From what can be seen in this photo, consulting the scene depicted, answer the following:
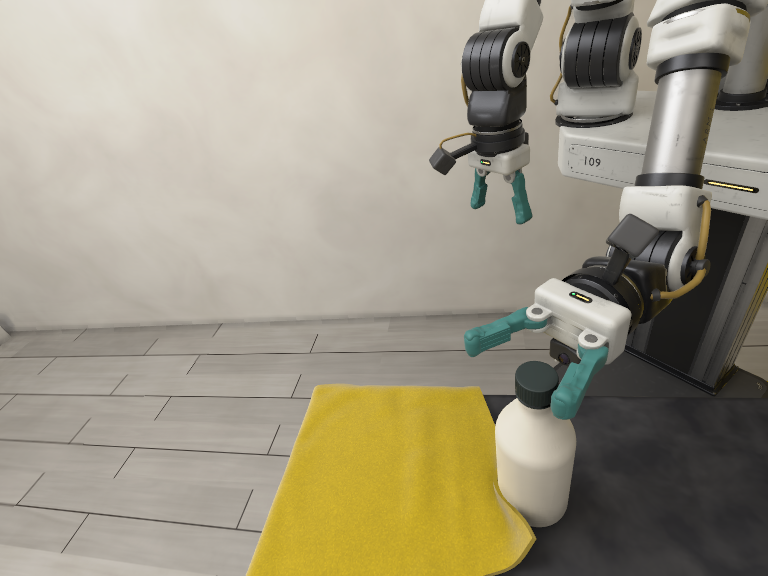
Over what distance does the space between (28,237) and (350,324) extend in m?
1.61

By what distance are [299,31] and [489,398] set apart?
1198 mm

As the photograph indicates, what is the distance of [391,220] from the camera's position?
5.053 feet

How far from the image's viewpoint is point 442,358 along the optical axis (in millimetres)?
1586

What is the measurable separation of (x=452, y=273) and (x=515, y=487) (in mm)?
1311

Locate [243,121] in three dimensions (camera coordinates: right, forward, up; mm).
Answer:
(-490, 1397, 580)

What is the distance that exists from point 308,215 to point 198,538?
114.0 cm

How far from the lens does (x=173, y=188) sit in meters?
1.62

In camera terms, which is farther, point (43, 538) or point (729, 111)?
point (43, 538)

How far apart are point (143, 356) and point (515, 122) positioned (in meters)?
2.08

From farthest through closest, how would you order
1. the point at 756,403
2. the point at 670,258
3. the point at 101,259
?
1. the point at 101,259
2. the point at 756,403
3. the point at 670,258

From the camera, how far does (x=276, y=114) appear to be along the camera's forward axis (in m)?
1.36

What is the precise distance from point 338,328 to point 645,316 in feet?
5.19

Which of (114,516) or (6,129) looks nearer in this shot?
(114,516)

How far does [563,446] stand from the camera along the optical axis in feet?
1.08

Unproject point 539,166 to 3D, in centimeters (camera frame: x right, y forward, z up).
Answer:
(51.4, 132.4, 40.1)

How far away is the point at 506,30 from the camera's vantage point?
1.469 feet

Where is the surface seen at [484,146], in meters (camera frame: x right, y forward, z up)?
(0.129, 0.516, 0.182)

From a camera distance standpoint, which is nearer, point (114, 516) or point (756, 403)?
point (756, 403)

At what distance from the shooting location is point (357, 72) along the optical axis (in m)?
1.24

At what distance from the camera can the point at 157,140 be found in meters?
1.50

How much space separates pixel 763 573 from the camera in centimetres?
33.8

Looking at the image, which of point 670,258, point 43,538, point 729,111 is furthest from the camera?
point 43,538
